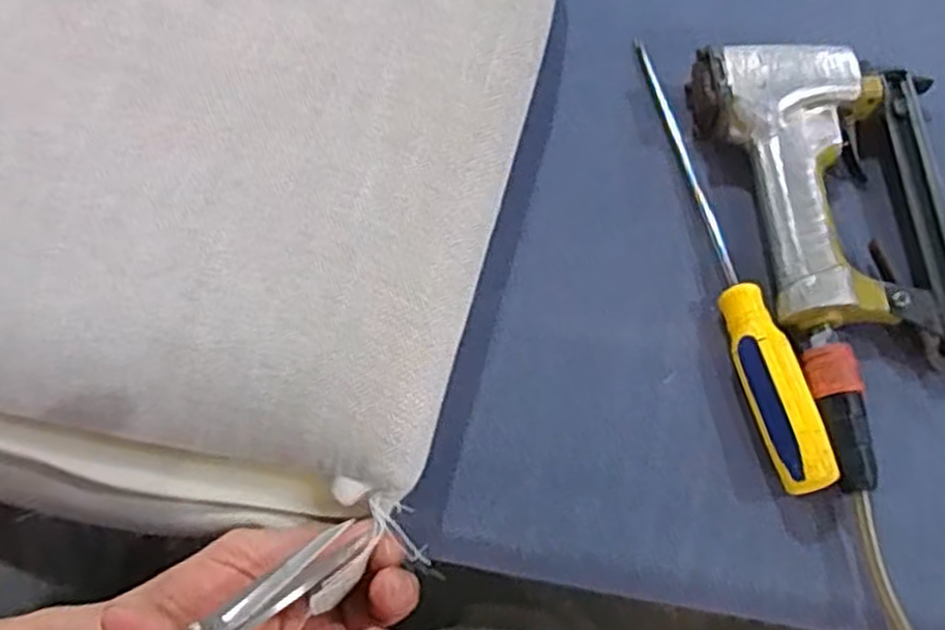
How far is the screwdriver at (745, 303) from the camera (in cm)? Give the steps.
Opposite edges: (637, 44), (817, 495)
Actual size across the line of sight ≈ 26.8 cm
Size in the image = √((817 − 637)² + (495 − 44)²) = 486 px
Focal length ≈ 820 px
Distance = focal length × actual size ÷ size in the image = 820 × 26.8 ÷ 486 = 45.2 cm
